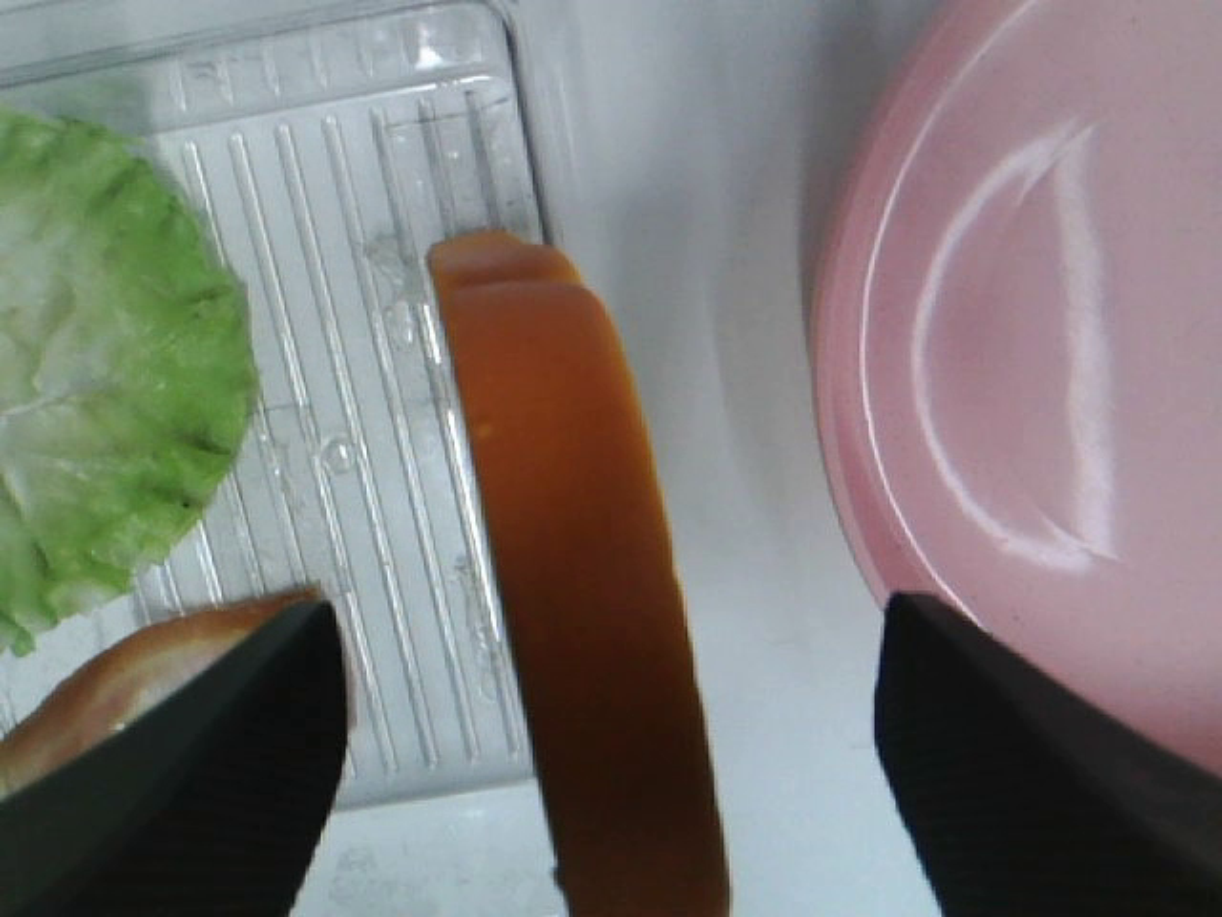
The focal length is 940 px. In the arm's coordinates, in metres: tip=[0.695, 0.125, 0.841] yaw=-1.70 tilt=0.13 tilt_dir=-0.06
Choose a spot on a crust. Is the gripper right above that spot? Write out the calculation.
Crust: at (594, 631)
Spot straight below the gripper: (607, 665)
Gap right in the image ≈ -0.002 m
Gap up in the image ≈ 0.016 m
Image right, in the arm's axes = (cos(yaw), sin(yaw)) = (cos(-1.70), sin(-1.70)) = (-0.129, -0.992)
Image up, in the arm's axes = (-sin(yaw), cos(yaw)) = (0.992, -0.129)
Move = gap right · image right + gap up · image up = -0.002 · (-0.129, -0.992) + 0.016 · (0.992, -0.129) = (0.016, 0.000) m
New position = tip + move = (0.695, 0.125) + (0.016, 0.000) = (0.711, 0.125) m
Distance to move = √(0.016² + 0.000²) = 0.016 m
Lined up (within 0.02 m)? 0.016 < 0.02, so yes
